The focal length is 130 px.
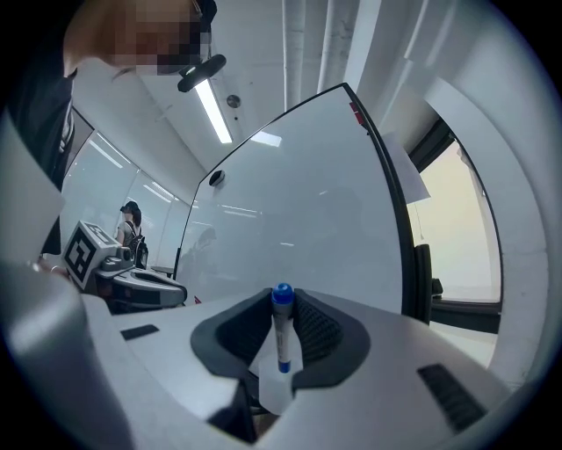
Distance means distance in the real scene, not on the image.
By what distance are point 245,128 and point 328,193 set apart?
278.9cm

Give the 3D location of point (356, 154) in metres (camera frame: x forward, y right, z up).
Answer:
(0.235, 0.156, 0.146)

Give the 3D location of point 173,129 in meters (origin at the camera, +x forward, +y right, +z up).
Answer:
(2.227, -2.619, 2.282)

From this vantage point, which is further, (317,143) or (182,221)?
(182,221)

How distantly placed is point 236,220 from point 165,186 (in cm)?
353.4

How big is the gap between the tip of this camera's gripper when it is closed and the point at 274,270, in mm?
184

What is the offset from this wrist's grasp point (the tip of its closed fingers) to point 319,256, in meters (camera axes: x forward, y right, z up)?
(0.124, 0.074, -0.005)

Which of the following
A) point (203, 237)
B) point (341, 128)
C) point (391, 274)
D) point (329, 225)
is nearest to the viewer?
point (391, 274)

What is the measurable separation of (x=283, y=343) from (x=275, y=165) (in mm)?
419

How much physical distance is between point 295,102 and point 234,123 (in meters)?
2.151

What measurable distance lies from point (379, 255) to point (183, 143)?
4218 millimetres

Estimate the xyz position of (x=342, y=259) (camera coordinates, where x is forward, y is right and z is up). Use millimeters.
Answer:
(204, 99, -59)

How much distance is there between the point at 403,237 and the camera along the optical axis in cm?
15.3

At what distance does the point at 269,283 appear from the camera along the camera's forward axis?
281mm

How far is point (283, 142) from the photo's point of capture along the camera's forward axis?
0.410 metres

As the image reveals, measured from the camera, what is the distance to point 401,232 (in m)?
0.156

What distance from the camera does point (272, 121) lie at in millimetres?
523

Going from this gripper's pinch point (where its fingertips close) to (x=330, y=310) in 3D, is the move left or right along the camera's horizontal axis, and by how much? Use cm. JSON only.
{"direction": "right", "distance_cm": 3.5}

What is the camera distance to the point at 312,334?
7.1 centimetres

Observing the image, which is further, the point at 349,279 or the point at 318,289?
the point at 318,289

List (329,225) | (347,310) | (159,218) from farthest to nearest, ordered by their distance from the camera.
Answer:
(159,218) > (329,225) > (347,310)

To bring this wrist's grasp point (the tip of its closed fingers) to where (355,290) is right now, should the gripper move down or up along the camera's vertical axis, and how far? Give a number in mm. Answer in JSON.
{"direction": "down", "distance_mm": 49}

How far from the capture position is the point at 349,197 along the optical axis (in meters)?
0.225

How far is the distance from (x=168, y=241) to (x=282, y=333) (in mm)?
3829

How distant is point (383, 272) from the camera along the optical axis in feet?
0.522

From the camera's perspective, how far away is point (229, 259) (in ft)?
1.321
